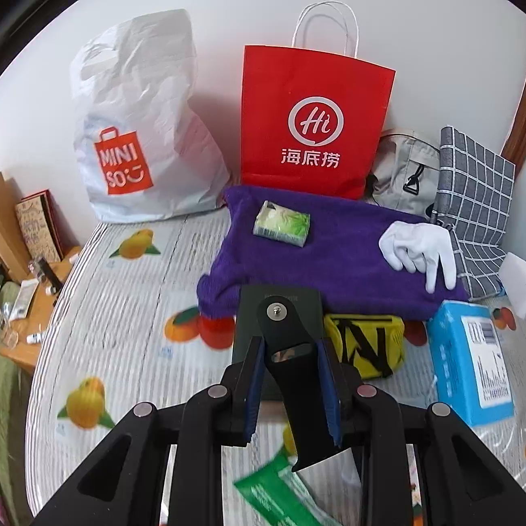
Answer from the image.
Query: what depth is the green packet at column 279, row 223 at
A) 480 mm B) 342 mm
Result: B
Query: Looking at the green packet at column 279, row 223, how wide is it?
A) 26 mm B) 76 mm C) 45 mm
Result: B
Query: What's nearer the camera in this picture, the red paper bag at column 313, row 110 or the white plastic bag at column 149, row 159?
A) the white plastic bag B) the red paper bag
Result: A
